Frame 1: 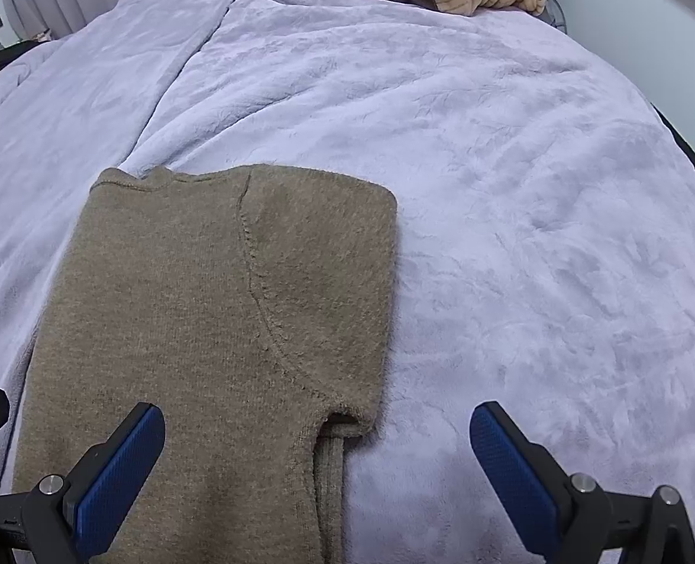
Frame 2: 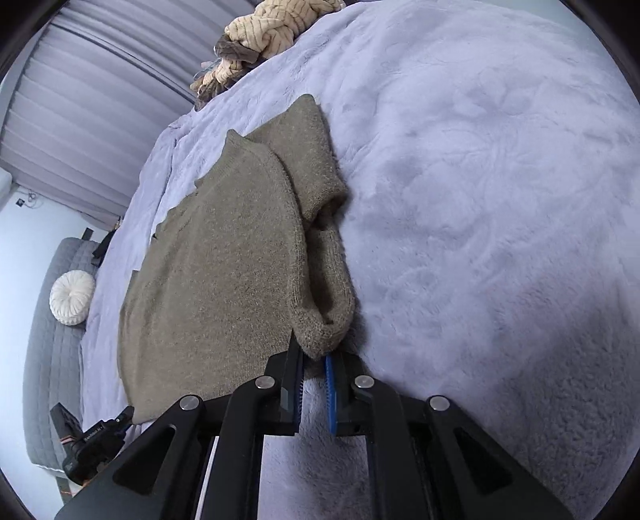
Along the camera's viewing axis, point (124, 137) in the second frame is 119.7 cm out.
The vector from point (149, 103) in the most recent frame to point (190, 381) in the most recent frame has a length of 189.0 cm.
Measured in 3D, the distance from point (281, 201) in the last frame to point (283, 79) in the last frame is 24.6 cm.
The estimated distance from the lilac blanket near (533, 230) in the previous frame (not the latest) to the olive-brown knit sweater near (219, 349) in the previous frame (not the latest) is 23.2 cm.
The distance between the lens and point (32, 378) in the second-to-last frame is 15.0 cm.
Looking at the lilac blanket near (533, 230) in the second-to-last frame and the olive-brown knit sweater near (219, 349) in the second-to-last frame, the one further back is the lilac blanket.
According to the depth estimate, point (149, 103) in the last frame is 110.9 cm from the camera.
